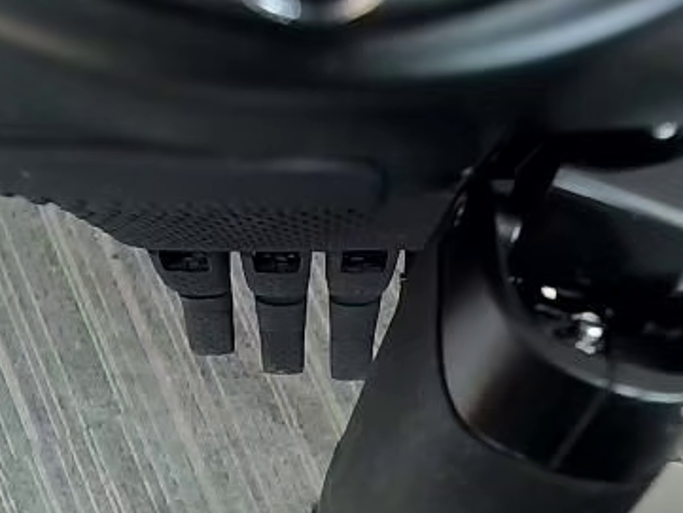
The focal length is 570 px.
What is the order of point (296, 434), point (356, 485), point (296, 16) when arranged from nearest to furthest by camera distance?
point (296, 16)
point (356, 485)
point (296, 434)

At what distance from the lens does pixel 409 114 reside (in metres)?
0.052

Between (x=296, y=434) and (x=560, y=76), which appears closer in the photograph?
(x=560, y=76)

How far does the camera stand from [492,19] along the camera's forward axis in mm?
47

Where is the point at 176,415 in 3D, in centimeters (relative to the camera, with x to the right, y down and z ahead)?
(-15.5, 14.9, 51.8)

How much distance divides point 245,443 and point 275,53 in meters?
0.506

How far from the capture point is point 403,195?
62 mm

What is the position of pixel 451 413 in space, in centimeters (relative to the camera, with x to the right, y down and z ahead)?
(1.1, 1.5, 5.5)

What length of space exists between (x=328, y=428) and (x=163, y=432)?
0.509 feet

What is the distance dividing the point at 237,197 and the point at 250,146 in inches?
0.48

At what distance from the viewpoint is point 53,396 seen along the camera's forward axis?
1.730ft

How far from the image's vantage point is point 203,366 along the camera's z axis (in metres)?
0.528

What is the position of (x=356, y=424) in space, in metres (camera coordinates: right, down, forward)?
(0.002, 0.022, 0.073)

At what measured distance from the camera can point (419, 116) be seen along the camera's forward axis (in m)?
0.052

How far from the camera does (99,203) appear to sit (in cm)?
6.6

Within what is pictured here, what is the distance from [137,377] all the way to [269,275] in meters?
0.452

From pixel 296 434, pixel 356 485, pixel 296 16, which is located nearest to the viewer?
pixel 296 16

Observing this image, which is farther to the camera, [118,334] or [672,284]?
[118,334]

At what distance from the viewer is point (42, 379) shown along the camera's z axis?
53.2cm

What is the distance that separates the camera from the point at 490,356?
5.2 centimetres

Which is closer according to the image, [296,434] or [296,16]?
[296,16]

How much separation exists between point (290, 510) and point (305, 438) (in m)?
0.068

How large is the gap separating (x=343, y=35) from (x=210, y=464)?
51.8 cm
